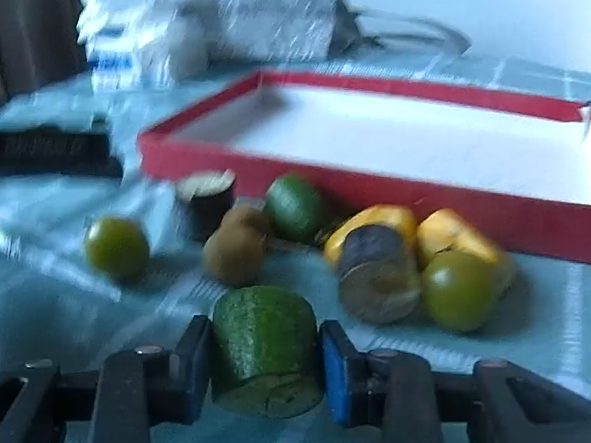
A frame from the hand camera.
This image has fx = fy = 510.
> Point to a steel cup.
no steel cup visible
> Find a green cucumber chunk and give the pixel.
(x=267, y=355)
